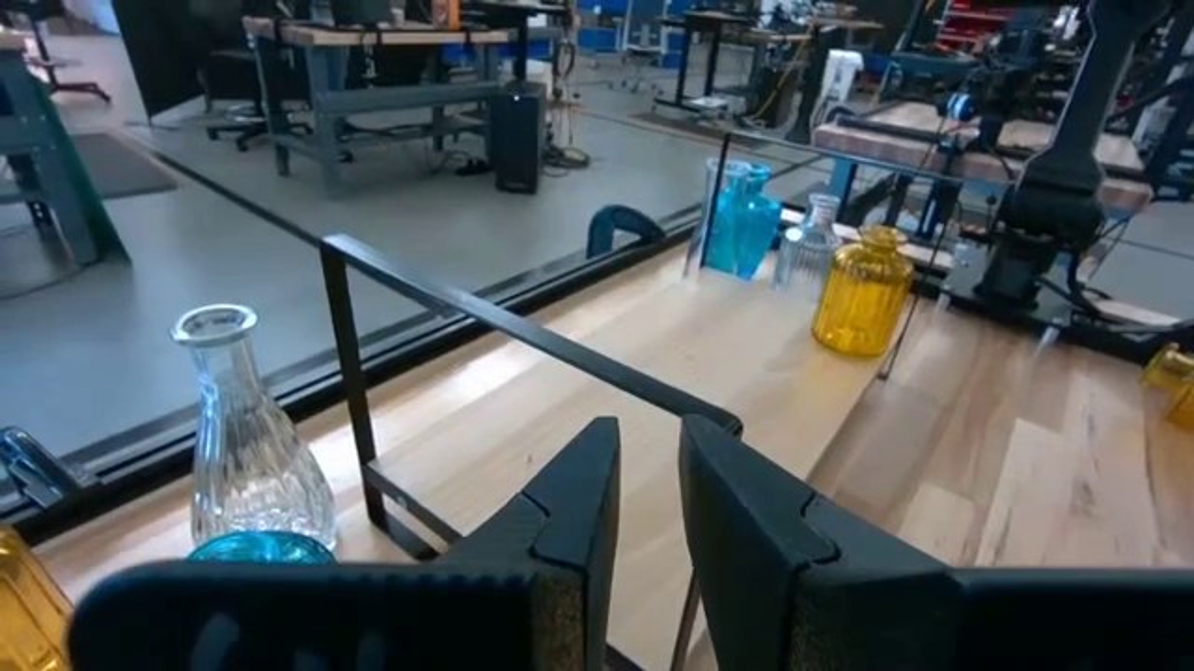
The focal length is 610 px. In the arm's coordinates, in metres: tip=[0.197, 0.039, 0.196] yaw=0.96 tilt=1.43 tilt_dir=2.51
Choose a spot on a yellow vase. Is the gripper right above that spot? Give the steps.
Yellow vase: pixel (34, 606)
Where the gripper would land: below the image
Error right in the image ≈ -0.216 m
Error up in the image ≈ 0.067 m
Image right, in the arm's axes = (cos(yaw), sin(yaw)) = (cos(0.96), sin(0.96)) = (0.574, 0.819)
Image up, in the arm's axes = (-sin(yaw), cos(yaw)) = (-0.819, 0.574)
Move = error right · image right + error up · image up = -0.216 · (0.574, 0.819) + 0.067 · (-0.819, 0.574) = (-0.179, -0.138) m
Target = tip + move = (0.197, 0.039) + (-0.179, -0.138) = (0.018, -0.099) m
Distance to move = √((-0.179)² + (-0.138)²) = 0.226 m
Lined up (within 0.02 m)? 0.226 ≥ 0.02, so no
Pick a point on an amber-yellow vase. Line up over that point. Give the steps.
Amber-yellow vase: pixel (868, 286)
Where the gripper would land: below the image
Error right in the image ≈ 0.197 m
Error up in the image ≈ 0.325 m
Image right, in the arm's axes = (cos(yaw), sin(yaw)) = (cos(0.96), sin(0.96)) = (0.574, 0.819)
Image up, in the arm's axes = (-sin(yaw), cos(yaw)) = (-0.819, 0.574)
Move = error right · image right + error up · image up = 0.197 · (0.574, 0.819) + 0.325 · (-0.819, 0.574) = (-0.153, 0.348) m
Target = tip + move = (0.197, 0.039) + (-0.153, 0.348) = (0.044, 0.387) m
Distance to move = √((-0.153)² + 0.348²) = 0.380 m
Lined up already (within 0.02 m)? 0.380 ≥ 0.02, so no
